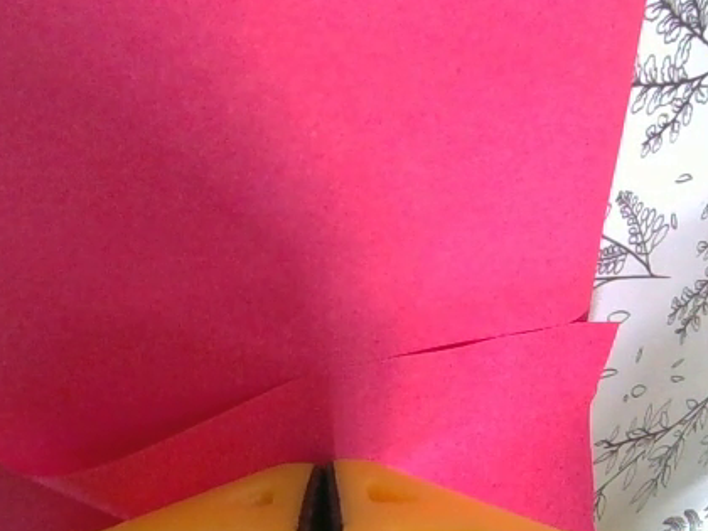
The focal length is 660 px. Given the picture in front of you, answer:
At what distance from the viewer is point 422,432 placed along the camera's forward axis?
103mm

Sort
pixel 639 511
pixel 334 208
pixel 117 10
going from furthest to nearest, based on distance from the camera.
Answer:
1. pixel 639 511
2. pixel 334 208
3. pixel 117 10

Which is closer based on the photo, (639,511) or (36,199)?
(36,199)

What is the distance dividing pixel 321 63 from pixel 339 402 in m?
0.045

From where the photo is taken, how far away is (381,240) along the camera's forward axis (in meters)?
0.085

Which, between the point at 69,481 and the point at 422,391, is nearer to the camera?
the point at 69,481

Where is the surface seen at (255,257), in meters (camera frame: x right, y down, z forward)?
(-0.011, -0.001, 0.075)

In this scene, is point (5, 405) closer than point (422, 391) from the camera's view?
Yes

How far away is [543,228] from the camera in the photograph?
10.3cm

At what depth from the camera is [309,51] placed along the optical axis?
2.77 inches

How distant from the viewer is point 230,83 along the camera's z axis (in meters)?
0.066

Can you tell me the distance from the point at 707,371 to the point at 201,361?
12.5cm

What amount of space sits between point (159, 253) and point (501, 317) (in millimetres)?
57

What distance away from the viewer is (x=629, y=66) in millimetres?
101

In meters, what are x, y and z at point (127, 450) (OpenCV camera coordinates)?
(-0.026, 0.021, 0.074)

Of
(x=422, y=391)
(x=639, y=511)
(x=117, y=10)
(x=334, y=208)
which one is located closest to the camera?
(x=117, y=10)

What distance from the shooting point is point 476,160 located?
0.090m

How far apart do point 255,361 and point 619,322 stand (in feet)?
0.249

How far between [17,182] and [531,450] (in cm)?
9.8

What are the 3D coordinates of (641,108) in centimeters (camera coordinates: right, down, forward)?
(4.5, -2.5, 10.7)

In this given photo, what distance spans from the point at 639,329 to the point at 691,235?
0.80 inches

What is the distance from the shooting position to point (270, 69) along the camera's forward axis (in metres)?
0.069

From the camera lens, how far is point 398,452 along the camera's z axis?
0.101 m
